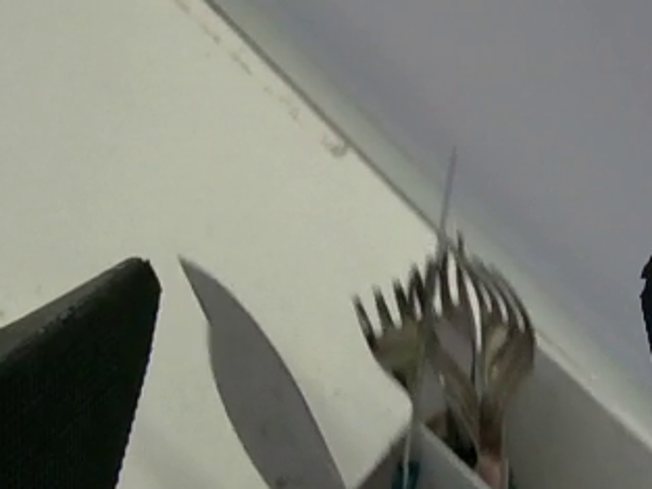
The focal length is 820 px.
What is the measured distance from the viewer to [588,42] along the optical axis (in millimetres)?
390

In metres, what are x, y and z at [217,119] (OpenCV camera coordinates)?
(-0.065, -0.076, 0.499)

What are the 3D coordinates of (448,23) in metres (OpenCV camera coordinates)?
(0.069, -0.125, 0.450)

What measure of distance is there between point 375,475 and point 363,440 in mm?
115

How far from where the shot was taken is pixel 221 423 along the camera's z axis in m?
0.405

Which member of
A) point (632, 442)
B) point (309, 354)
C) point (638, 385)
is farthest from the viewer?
point (638, 385)

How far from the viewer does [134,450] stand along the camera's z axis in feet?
1.278

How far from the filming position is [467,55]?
453 millimetres

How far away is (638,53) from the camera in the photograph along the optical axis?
0.372 m

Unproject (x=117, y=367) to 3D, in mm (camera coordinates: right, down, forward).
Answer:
(-32, 19, 135)

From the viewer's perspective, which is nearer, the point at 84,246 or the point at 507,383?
the point at 507,383

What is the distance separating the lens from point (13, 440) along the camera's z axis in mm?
102

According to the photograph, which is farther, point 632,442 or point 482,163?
point 482,163

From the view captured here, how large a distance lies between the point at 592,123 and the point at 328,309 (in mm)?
172

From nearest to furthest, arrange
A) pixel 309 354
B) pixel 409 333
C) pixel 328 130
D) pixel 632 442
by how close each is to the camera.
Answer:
1. pixel 409 333
2. pixel 632 442
3. pixel 309 354
4. pixel 328 130

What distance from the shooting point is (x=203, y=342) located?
1.390 feet

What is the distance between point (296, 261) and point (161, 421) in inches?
4.43

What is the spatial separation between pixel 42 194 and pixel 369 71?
0.208 metres

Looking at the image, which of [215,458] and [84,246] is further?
[84,246]

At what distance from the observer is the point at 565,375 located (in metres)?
0.303

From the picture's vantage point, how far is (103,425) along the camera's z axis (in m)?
0.129

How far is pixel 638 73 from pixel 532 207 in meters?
0.118

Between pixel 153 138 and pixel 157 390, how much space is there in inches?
5.97
